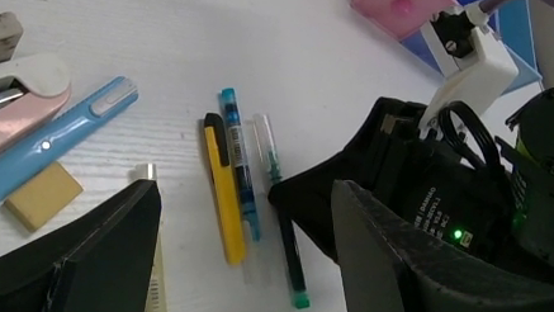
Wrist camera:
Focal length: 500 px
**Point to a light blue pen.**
[32, 160]

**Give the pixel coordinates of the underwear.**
I don't see the underwear anywhere in the frame.

